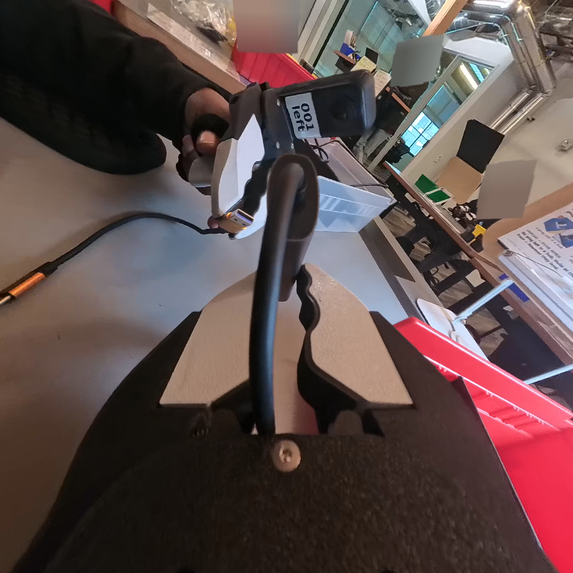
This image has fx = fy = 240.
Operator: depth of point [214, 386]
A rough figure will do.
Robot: The z-distance from the camera to point [214, 386] is 7 cm.
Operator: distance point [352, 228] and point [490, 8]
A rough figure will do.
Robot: Point [352, 228] and point [490, 8] are 480 cm apart.
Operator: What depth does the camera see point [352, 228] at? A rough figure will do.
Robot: Point [352, 228] has a depth from the camera of 53 cm.
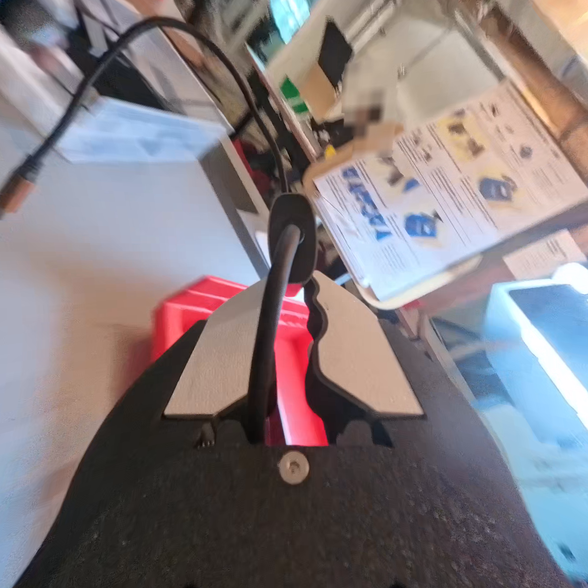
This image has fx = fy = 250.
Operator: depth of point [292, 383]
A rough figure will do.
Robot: The z-distance from the camera to point [292, 383] is 42 cm.
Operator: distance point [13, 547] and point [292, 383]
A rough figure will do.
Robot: Point [13, 547] and point [292, 383] are 31 cm apart.
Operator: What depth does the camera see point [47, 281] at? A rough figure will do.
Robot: Point [47, 281] has a depth from the camera of 23 cm.
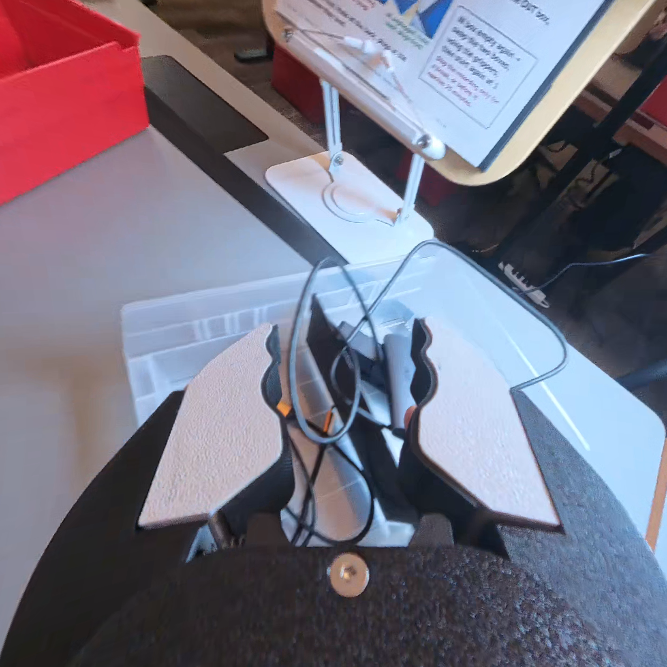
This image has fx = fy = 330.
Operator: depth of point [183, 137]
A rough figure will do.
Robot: The z-distance from the camera to point [183, 137] is 49 cm.
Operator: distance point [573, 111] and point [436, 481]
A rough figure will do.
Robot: Point [573, 111] and point [436, 481] are 159 cm apart.
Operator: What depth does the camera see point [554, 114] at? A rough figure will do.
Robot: Point [554, 114] has a depth from the camera of 26 cm.
